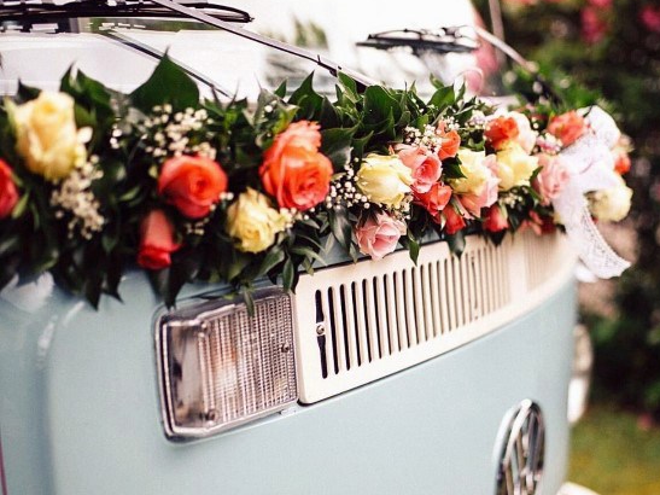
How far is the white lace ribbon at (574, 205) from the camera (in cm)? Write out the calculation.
Endpoints: (591, 107), (590, 279)
Actual span ≈ 34.5 cm
Span in the image = sqrt((591 - 590)^2 + (279 - 107)^2) = 172 px
Focal length ≈ 880 px
Distance = focal length * actual span / span in the image = 880 * 34.5 / 172 = 176.5 cm
